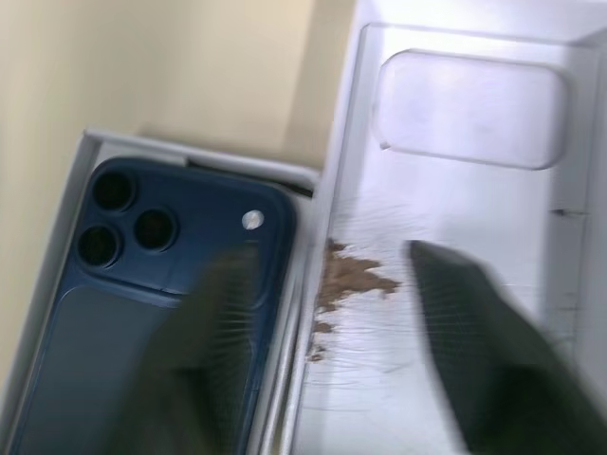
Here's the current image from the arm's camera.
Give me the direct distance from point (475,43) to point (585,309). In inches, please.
Somewhere around 5 in.
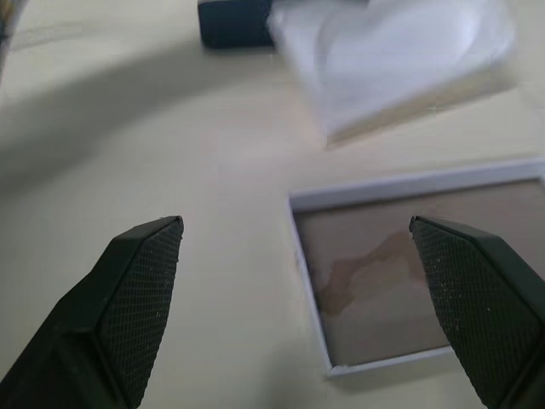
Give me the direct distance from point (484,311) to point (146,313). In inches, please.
Somewhere around 3 in.
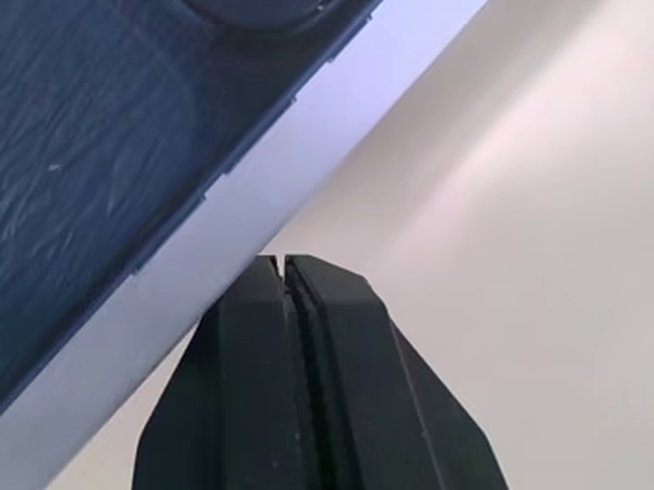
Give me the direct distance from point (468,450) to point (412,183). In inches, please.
Somewhere around 3 in.
